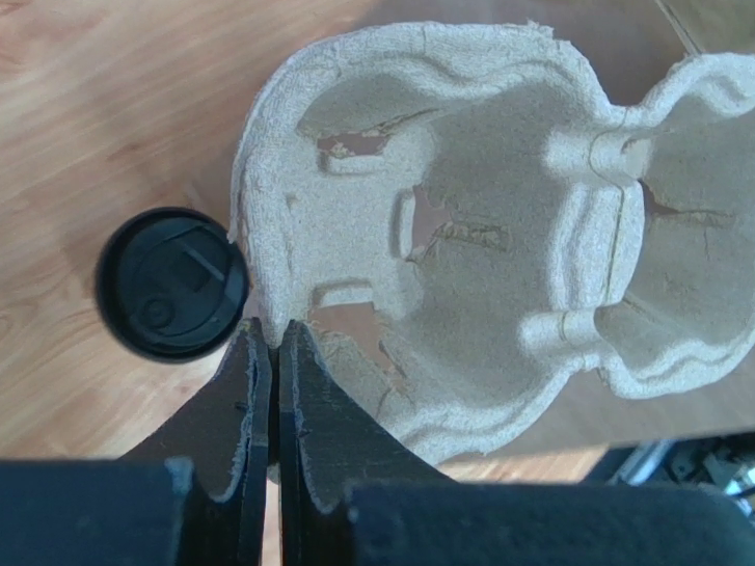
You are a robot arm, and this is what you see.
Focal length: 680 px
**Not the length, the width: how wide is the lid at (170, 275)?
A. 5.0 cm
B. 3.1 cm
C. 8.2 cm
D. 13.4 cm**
C.

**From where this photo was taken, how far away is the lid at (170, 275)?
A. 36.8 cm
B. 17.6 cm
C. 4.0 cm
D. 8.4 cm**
A.

